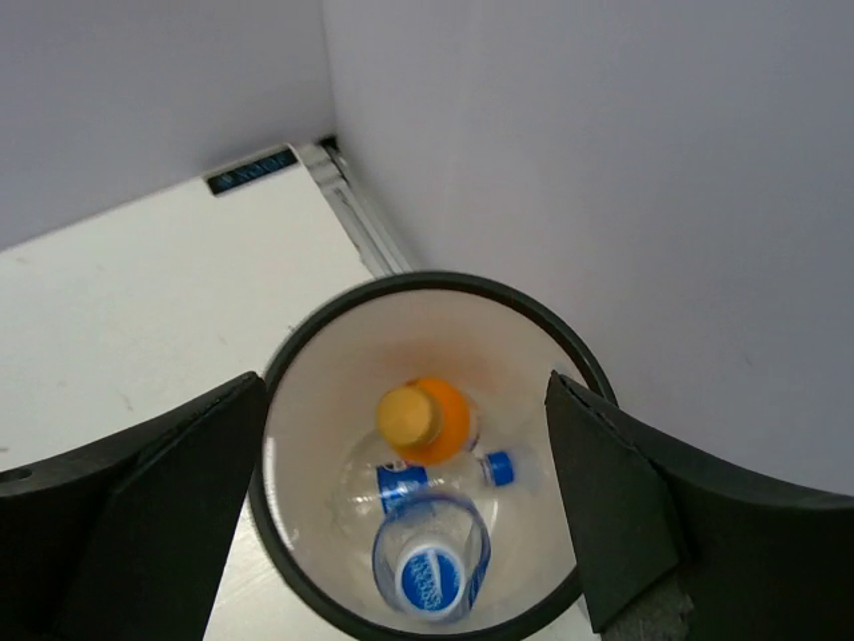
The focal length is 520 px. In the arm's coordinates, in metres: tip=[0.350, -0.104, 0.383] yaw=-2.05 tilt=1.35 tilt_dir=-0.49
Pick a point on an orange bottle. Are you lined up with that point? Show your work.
Orange bottle: pixel (427, 418)
Where the gripper would land if lowered vertically: (401, 525)
Gap right in the image ≈ 0.016 m
Gap up in the image ≈ 0.057 m
Image right, in the arm's axes = (cos(yaw), sin(yaw)) = (cos(-2.05), sin(-2.05)) = (-0.461, -0.887)
Image up, in the arm's axes = (-sin(yaw), cos(yaw)) = (0.887, -0.461)
Move = gap right × image right + gap up × image up = 0.016 × (-0.461, -0.887) + 0.057 × (0.887, -0.461) = (0.043, -0.040) m
Target = tip + move = (0.350, -0.104) + (0.043, -0.040) = (0.393, -0.144) m
Length of the move = √(0.043² + (-0.040)²) = 0.059 m
Lined up (within 0.02 m)? 0.059 ≥ 0.02, so no
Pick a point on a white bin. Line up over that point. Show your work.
White bin: pixel (427, 281)
Where the gripper would land if lowered vertically: (401, 525)
Gap right in the image ≈ 0.012 m
Gap up in the image ≈ 0.112 m
Image right, in the arm's axes = (cos(yaw), sin(yaw)) = (cos(-2.05), sin(-2.05)) = (-0.461, -0.887)
Image up, in the arm's axes = (-sin(yaw), cos(yaw)) = (0.887, -0.461)
Move = gap right × image right + gap up × image up = 0.012 × (-0.461, -0.887) + 0.112 × (0.887, -0.461) = (0.094, -0.062) m
Target = tip + move = (0.350, -0.104) + (0.094, -0.062) = (0.444, -0.166) m
Length of the move = √(0.094² + (-0.062)²) = 0.113 m
Lined up to begin with (within 0.02 m)? 0.113 ≥ 0.02, so no
